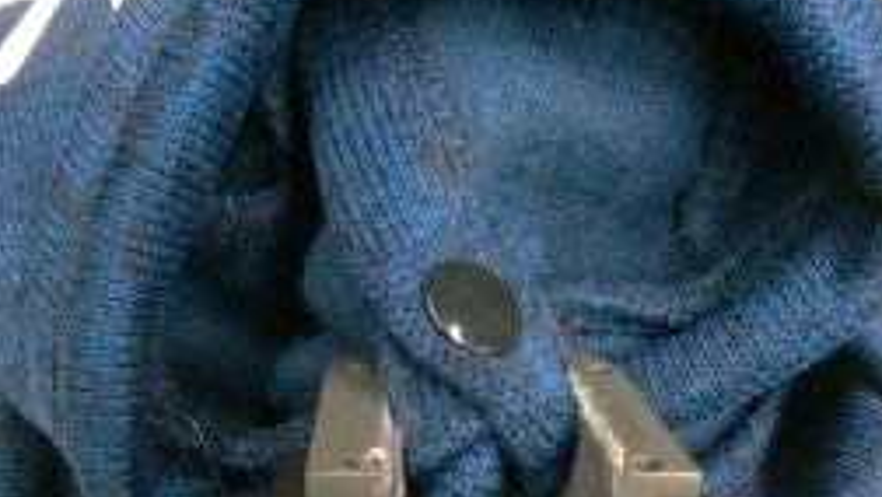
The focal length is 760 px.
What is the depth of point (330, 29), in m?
0.094
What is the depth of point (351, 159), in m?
0.092
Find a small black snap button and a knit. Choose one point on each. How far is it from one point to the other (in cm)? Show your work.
Small black snap button: at (474, 306), depth ≈ 9.2 cm
Knit: at (484, 470), depth ≈ 9.2 cm
Gap in the image plane ≈ 2.0 cm
Depth gap = 9.2 − 9.2 = 0.0 cm
Distance = √(gap in the image plane² + depth gap²) = √(2.0² + 0.0²) = 2.0 cm
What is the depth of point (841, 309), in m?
0.095
